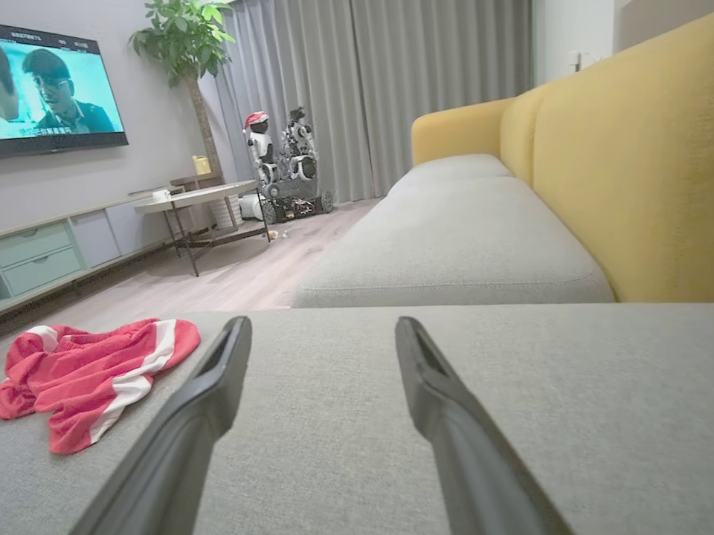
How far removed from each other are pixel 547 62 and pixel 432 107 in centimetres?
104.0

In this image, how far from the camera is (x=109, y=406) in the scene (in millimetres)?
314

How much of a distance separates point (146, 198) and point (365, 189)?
2.14 metres

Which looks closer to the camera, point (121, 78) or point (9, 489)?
point (9, 489)

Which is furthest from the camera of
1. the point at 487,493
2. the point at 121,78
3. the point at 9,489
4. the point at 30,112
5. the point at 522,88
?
the point at 522,88

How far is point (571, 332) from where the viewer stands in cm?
37.0

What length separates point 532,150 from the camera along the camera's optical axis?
1.53 m

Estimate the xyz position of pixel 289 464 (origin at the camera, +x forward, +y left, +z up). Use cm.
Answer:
(24.8, 4.7, -14.0)

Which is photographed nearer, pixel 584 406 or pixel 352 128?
pixel 584 406

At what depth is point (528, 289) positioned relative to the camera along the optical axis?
2.009 feet

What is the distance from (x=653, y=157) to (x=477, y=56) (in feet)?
10.72

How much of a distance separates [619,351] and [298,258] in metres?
1.94

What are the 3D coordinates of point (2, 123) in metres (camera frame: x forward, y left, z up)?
(1.857, 1.966, 0.814)

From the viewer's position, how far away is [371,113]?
3650 millimetres

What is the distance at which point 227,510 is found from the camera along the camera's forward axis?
0.22 metres

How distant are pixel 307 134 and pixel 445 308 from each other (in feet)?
10.95

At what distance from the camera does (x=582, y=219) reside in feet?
2.72

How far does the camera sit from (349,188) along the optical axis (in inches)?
154.57

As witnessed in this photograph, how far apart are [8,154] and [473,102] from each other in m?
3.43

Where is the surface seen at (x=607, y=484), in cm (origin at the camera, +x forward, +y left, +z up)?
(20.9, -14.2, -12.3)

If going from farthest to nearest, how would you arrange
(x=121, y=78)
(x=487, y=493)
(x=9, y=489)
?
(x=121, y=78) → (x=9, y=489) → (x=487, y=493)

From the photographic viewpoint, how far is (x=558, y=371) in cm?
30.6
